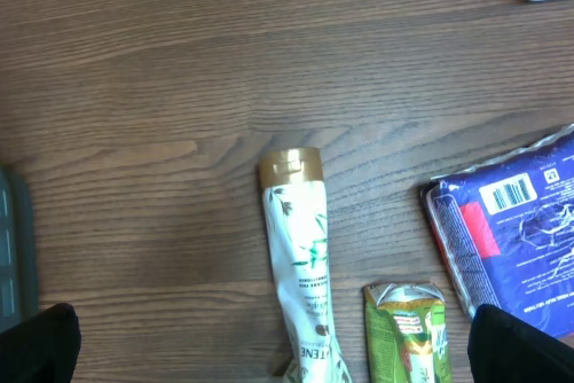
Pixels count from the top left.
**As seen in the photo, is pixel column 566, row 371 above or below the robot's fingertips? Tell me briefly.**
In the photo, pixel column 566, row 371 is below the robot's fingertips.

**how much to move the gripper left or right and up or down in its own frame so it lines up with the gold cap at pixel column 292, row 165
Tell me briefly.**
The gripper should go 0.019 m right and 0.027 m down.

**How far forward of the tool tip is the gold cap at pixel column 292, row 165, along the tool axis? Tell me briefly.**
About 0.178 m, forward only.

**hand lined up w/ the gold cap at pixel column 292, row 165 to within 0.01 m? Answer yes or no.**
No

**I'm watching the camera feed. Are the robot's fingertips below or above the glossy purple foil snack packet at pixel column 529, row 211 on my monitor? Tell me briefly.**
In the image, the robot's fingertips are below the glossy purple foil snack packet at pixel column 529, row 211.

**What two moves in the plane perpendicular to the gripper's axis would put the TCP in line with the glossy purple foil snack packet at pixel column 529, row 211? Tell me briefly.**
Shift 0.173 m right and 0.045 m down.

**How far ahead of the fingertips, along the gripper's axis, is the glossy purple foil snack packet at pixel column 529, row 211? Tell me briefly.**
0.143 m from the fingertips.

